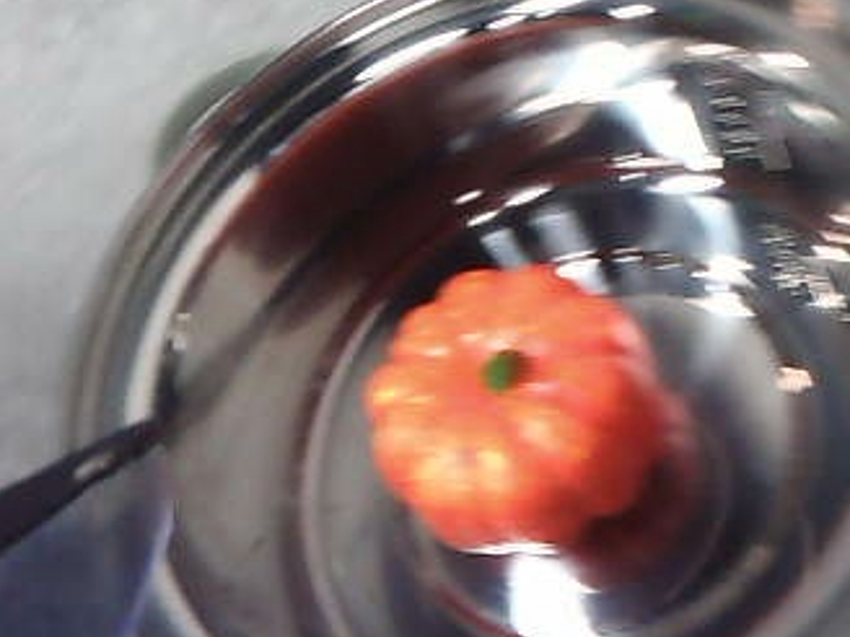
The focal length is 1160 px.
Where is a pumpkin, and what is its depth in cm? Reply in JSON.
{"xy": [506, 402], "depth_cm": 30.2}
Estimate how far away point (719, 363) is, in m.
0.390
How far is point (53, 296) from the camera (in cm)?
53.0
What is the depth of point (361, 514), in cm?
36.4
